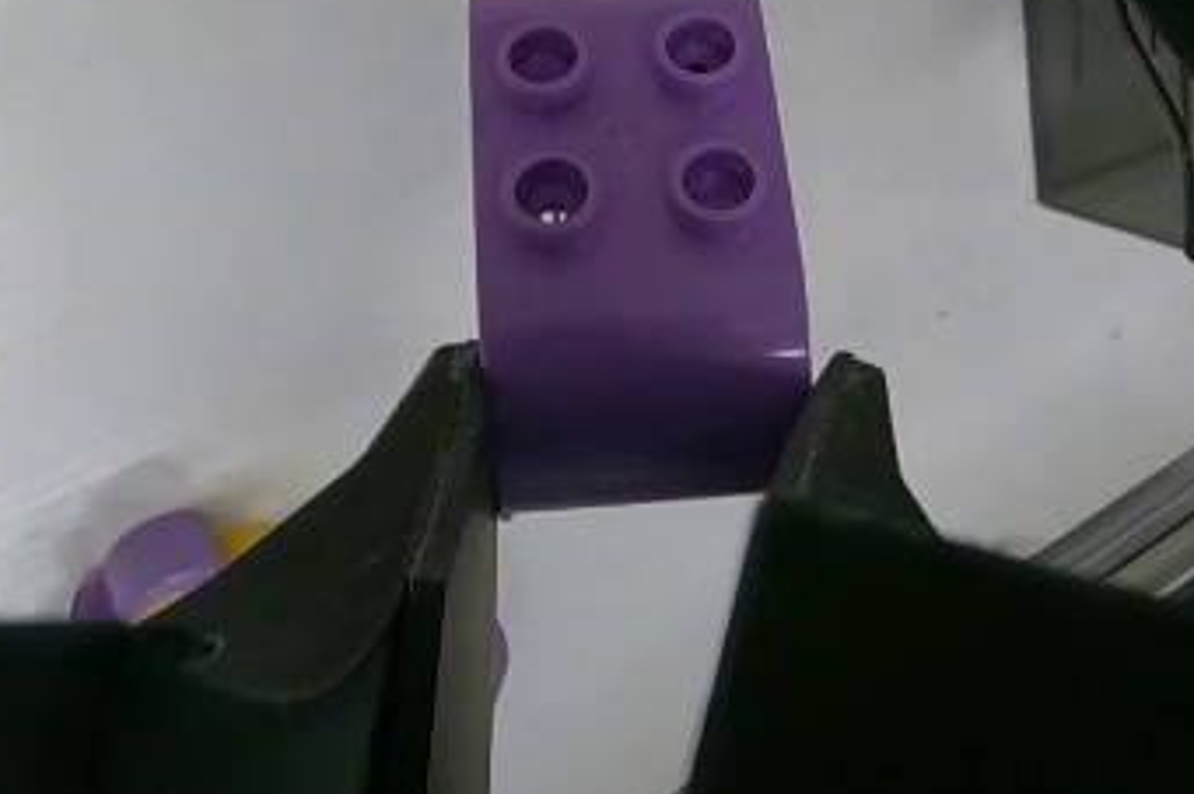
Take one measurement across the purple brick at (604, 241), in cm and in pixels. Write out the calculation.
Real span ≈ 3.1 cm
Edge pixels: (478, 253), (795, 224)
Span in the image = √((795 - 478)² + (253 - 224)²) = 318 px
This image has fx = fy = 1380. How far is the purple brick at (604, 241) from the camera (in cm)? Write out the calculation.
Distance = focal length · real span / span in the image = 1380 · 3.1 / 318 = 13.5 cm
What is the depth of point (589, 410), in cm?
13.2
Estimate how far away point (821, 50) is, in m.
0.382
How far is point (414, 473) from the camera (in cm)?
10.7
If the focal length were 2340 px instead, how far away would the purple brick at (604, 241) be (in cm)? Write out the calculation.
Distance = focal length · real span / span in the image = 2340 · 3.1 / 318 = 22.8 cm
